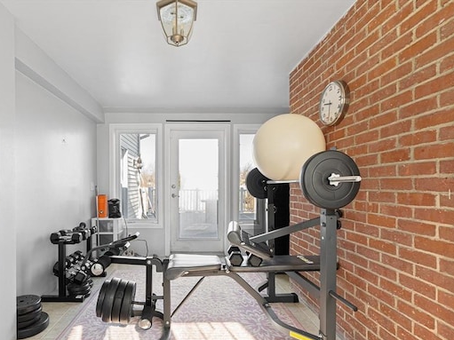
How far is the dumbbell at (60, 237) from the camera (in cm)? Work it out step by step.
Opposite edges: (49, 237), (73, 237)
Actual span ≈ 23.6 cm
Apparent span = 73 - 49 = 24 px
Focal length ≈ 320 px
Depth = focal length × actual span / apparent span = 320 × 23.6 / 24 = 314.7 cm
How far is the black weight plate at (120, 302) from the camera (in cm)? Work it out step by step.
Opposite edges: (121, 279), (121, 323)
Actual span ≈ 33.3 cm
Apparent span = 323 - 279 = 44 px
Depth = focal length × actual span / apparent span = 320 × 33.3 / 44 = 242.2 cm
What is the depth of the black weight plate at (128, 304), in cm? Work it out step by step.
Opposite edges: (130, 280), (125, 324)
Actual span ≈ 32.6 cm
Apparent span = √((130 - 125)² + (324 - 280)²) = 44 px
Depth = focal length × actual span / apparent span = 320 × 32.6 / 44 = 237.1 cm
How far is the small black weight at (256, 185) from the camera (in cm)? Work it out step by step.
Opposite edges: (256, 167), (256, 198)
Actual span ≈ 34.3 cm
Apparent span = 198 - 167 = 31 px
Depth = focal length × actual span / apparent span = 320 × 34.3 / 31 = 354.1 cm
